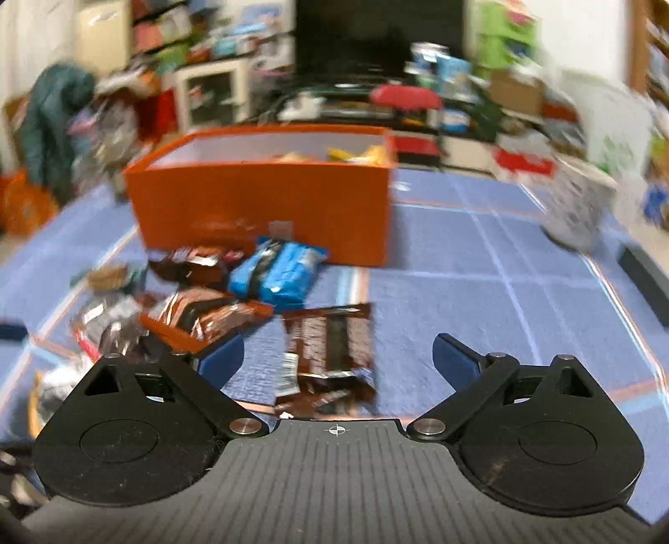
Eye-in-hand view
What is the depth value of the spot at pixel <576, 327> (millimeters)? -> 234
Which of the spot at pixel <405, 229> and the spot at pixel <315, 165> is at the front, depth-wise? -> spot at pixel <315, 165>
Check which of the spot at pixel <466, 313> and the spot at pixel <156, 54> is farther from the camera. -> spot at pixel <156, 54>
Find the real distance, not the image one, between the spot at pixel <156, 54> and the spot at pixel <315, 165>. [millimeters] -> 2297
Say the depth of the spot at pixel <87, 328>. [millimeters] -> 188
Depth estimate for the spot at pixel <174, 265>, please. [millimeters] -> 239
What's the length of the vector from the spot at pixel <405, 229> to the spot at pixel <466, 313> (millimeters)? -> 146
